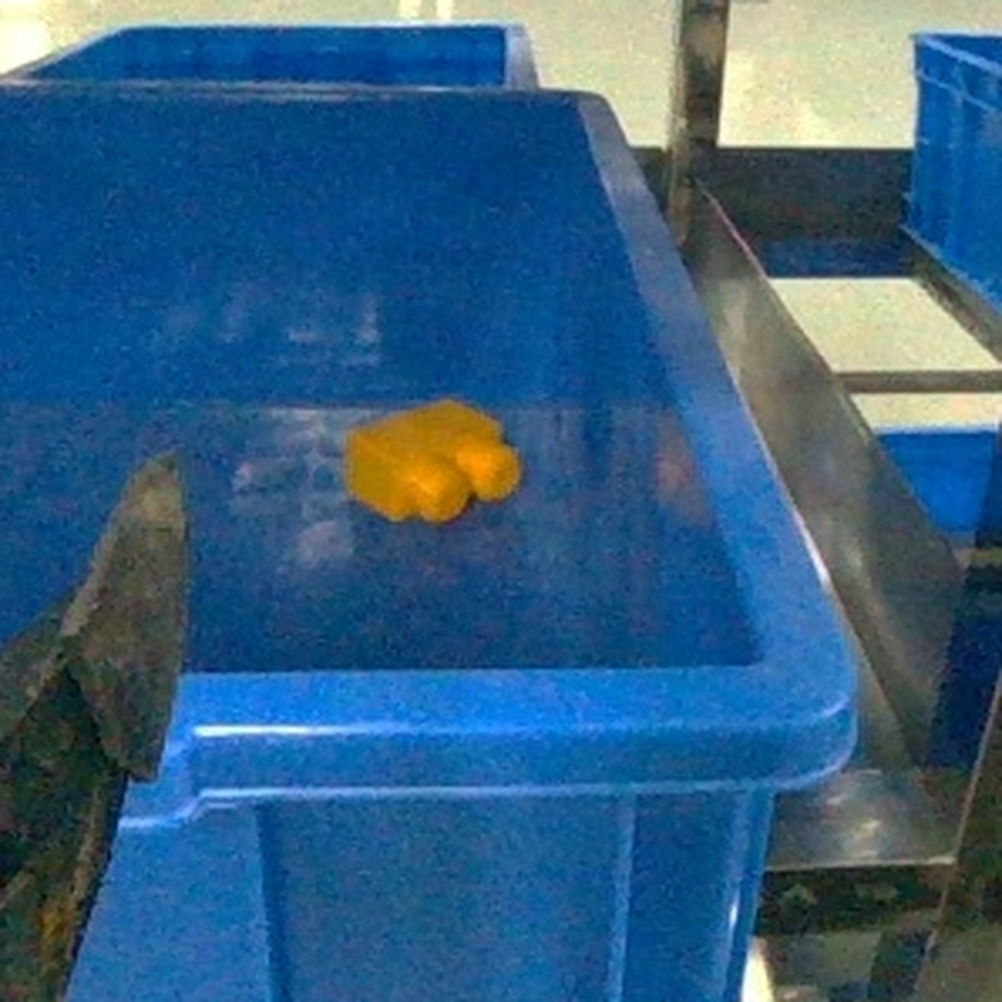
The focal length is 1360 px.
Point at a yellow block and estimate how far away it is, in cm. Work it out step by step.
Location: (435, 462)
Edge pixels: (347, 490), (505, 443)
Size in the image = sqrt((505 - 347)**2 + (490 - 443)**2) = 165 px
Actual size ~ 7.5 cm
Depth = focal length * actual size / size in the image = 1360 * 7.5 / 165 = 61.8 cm
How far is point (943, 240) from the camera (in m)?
1.066
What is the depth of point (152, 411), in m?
0.696
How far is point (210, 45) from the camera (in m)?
1.089
